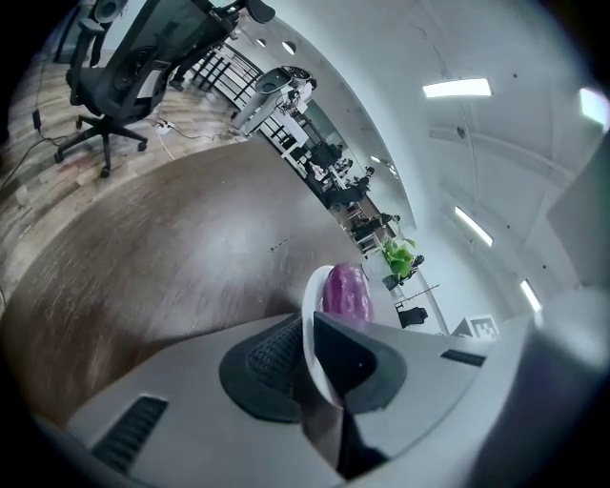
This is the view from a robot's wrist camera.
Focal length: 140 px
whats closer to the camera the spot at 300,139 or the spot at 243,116 The spot at 243,116
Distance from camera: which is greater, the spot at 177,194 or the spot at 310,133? The spot at 310,133
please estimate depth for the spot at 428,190 11 ft
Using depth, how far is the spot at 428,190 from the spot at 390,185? 4 ft
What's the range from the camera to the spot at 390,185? 14 ft
